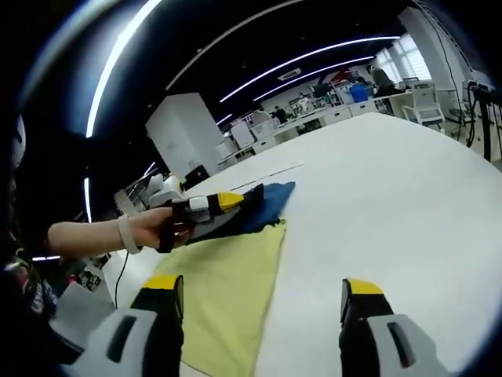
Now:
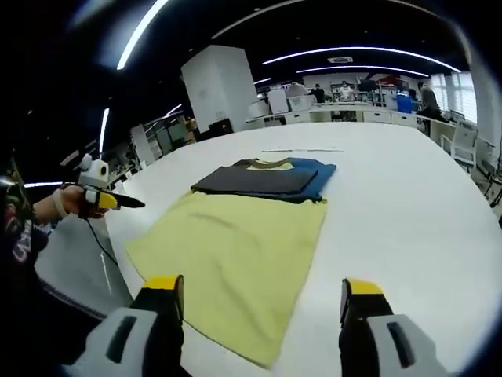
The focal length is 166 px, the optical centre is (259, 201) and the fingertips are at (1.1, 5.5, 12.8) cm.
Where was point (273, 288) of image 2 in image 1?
[240, 316]
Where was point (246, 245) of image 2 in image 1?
[216, 282]
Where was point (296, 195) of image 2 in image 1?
[257, 224]
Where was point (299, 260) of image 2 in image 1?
[261, 285]
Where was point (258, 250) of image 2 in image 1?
[226, 285]
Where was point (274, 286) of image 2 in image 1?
[240, 314]
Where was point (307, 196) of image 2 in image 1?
[267, 222]
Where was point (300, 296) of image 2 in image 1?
[266, 319]
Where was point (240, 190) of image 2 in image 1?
[209, 233]
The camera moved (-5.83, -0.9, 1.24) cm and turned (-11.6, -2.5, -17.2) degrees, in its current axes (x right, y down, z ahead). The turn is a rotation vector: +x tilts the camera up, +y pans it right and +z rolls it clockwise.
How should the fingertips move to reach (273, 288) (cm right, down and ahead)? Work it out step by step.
Same point in image 1: (240, 316)
Lens distortion: too large to triangulate
Depth ≈ 15.2 cm
Right of the camera ≈ 1.4 cm
Down from the camera ≈ 8.9 cm
Offset = (right, down, depth) - fingertips = (1.4, 8.9, 15.2) - (1.1, 5.5, 12.8) = (0.3, 3.4, 2.4) cm
Would the fingertips close on that exact spot? no
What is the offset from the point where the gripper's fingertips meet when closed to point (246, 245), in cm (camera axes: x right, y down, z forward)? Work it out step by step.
Same point in image 1: (216, 282)
Lens distortion: too large to triangulate
Depth ≈ 21.5 cm
Right of the camera ≈ -1.7 cm
Down from the camera ≈ 5.9 cm
Offset = (right, down, depth) - fingertips = (-1.7, 5.9, 21.5) - (1.1, 5.5, 12.8) = (-2.8, 0.4, 8.7) cm
Would the fingertips close on that exact spot? no
